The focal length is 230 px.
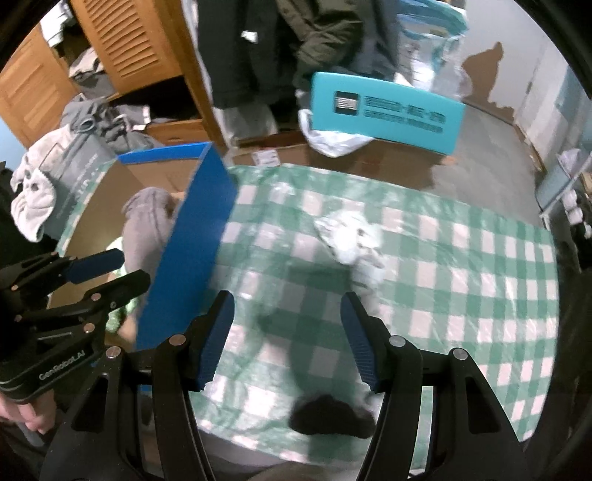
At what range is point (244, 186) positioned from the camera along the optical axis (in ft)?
1.174

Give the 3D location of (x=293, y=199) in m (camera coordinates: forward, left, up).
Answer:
(0.323, -0.009, 0.057)

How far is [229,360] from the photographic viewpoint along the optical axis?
0.238 metres

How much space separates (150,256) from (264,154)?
515 millimetres

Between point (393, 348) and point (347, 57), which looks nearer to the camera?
point (393, 348)

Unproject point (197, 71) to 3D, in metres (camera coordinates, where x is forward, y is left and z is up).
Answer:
(0.576, 0.301, 0.566)

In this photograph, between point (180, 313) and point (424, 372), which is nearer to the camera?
point (424, 372)

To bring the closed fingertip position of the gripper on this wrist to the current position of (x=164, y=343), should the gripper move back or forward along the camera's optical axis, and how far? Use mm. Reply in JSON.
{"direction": "back", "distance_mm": 59}

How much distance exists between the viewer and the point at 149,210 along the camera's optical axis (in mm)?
305

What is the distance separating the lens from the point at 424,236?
286 mm

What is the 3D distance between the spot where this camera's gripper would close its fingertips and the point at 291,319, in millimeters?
147

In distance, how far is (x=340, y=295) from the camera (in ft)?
0.899

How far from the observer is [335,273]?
0.285 metres

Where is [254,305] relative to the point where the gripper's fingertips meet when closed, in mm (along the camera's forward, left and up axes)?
(137, 40, -43)

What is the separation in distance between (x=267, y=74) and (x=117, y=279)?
0.540 metres

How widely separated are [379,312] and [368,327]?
0.203 m

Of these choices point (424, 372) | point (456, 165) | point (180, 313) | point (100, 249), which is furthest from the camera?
point (456, 165)

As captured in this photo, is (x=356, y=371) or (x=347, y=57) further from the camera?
(x=347, y=57)

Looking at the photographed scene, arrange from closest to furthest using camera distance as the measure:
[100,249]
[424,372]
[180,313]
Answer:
[424,372] < [180,313] < [100,249]

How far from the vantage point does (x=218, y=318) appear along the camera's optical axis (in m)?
0.094

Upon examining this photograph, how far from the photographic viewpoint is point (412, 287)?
0.876ft

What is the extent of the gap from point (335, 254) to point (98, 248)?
387mm

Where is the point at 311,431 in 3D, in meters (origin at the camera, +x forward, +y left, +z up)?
(0.176, -0.026, -0.201)

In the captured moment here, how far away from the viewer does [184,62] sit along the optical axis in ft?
1.674

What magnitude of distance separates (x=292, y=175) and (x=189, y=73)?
0.599 metres

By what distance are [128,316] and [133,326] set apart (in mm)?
18

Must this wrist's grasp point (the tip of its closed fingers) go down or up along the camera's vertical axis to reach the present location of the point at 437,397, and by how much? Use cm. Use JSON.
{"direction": "down", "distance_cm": 2.1}
